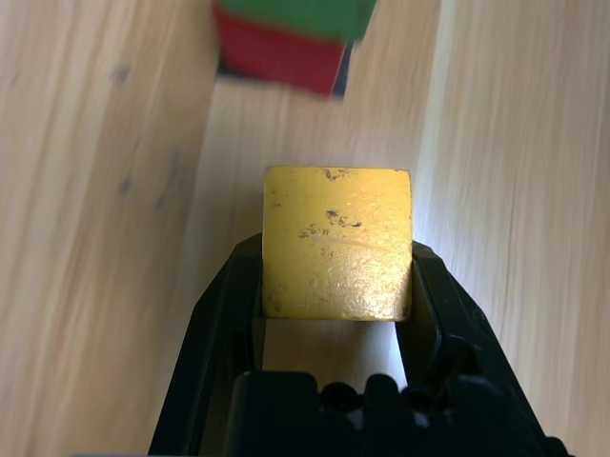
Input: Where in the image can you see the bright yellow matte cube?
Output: (338, 243)
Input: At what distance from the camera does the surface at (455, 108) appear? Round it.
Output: Approx. 14 cm.
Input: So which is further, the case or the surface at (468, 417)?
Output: I'd need a view that shows the case, and this one doesn't.
